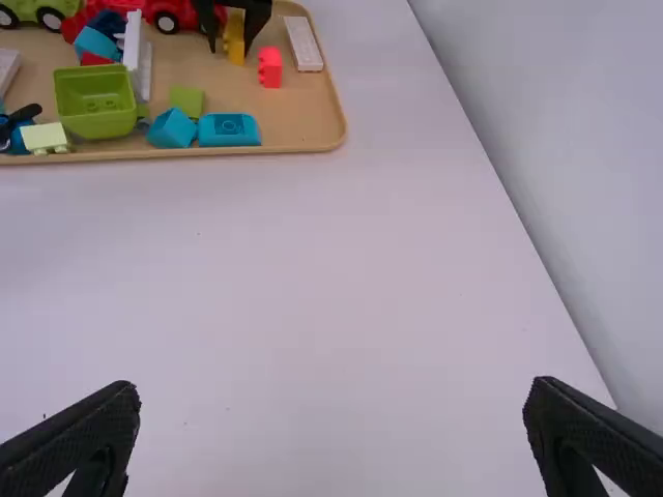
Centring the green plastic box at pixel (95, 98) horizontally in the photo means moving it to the right.
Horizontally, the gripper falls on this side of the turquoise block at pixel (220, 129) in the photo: right
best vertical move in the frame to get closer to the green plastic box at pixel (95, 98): up
